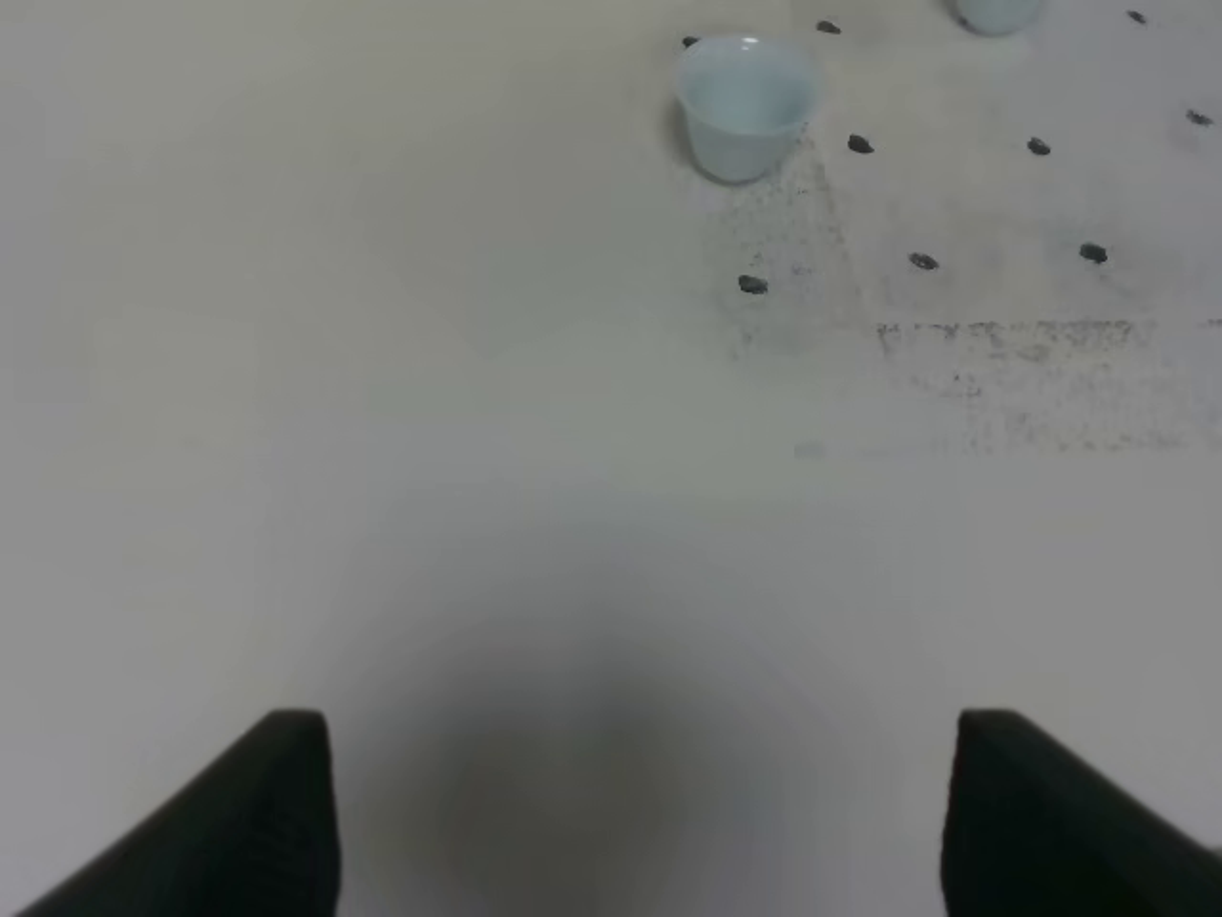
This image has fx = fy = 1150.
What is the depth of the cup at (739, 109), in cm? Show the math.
True span ~ 5.0 cm
Endpoints: (684, 109), (812, 109)
Apparent span = 812 - 684 = 128 px
Depth = focal length * true span / apparent span = 1150 * 5.0 / 128 = 44.9 cm
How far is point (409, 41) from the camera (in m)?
0.51
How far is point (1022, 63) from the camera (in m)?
0.54
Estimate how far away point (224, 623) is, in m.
0.35
